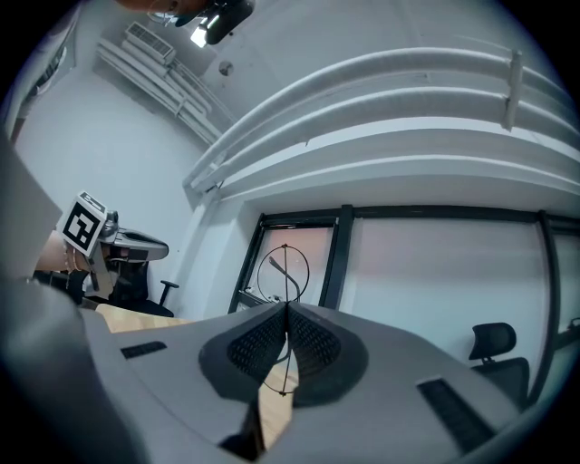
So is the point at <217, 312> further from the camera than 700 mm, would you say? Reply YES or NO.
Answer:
YES
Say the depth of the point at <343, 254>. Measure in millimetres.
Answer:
Approximately 815 mm
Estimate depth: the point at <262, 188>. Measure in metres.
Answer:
Approximately 1.213 m
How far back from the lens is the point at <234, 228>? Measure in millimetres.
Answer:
Approximately 1222 mm
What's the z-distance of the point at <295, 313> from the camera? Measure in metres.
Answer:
Approximately 0.092 m
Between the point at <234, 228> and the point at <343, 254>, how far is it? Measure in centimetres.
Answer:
Approximately 95.8 cm
